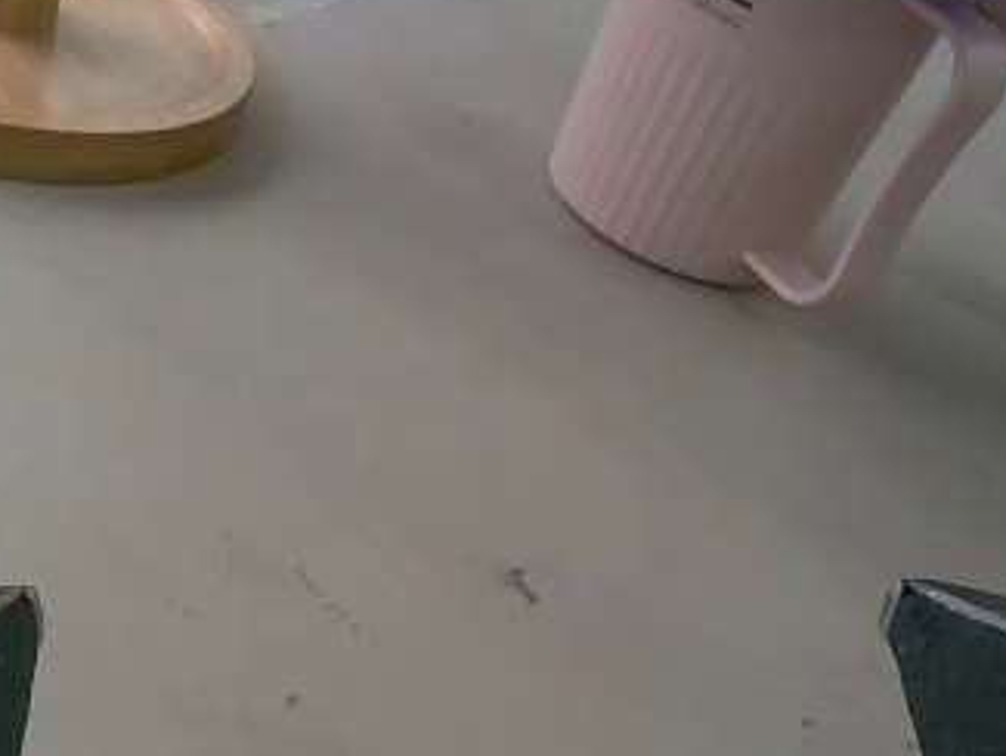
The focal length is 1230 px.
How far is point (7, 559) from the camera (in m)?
0.182
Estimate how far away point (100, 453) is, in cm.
20.6
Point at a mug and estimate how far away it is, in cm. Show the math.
Position in the image: (744, 75)
Edges: (595, 40), (929, 190)
Size in the image = √((929 - 595)² + (190 - 40)²) = 366 px
Real size ≈ 8.8 cm
Depth = focal length × real size / size in the image = 1230 × 8.8 / 366 = 29.6 cm
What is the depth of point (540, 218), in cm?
32.6
